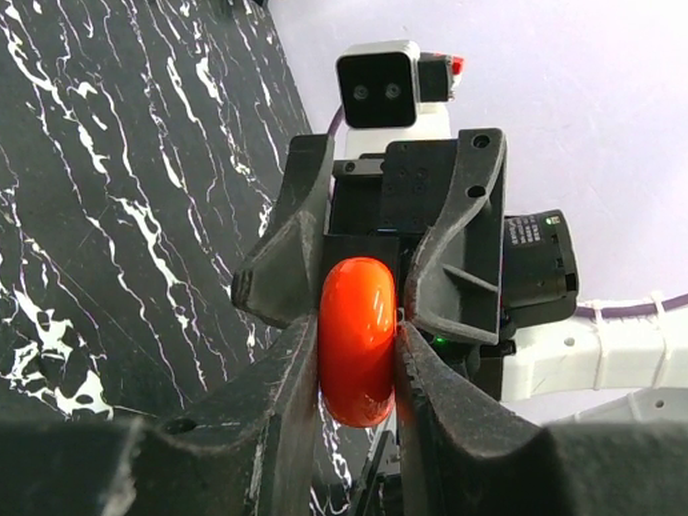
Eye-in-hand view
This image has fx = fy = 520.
Depth estimate for the case near 356,303, please. (Unit: inches)
Answer: Approximately 5.4 inches.
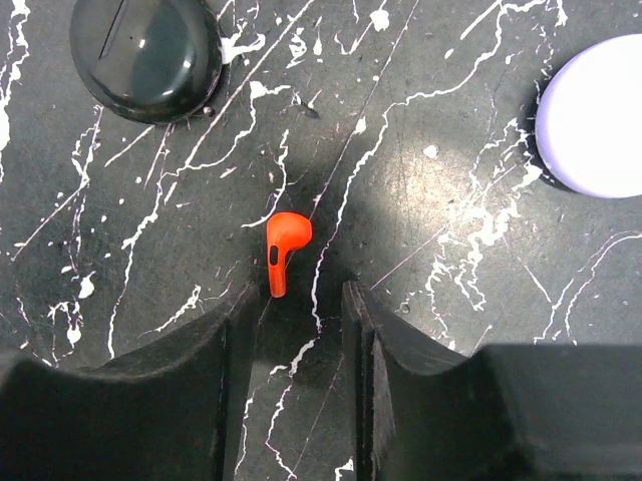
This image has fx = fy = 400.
Depth estimate for the red earbud near 284,246, please. (Unit: inches)
Answer: Approximately 5.5 inches.
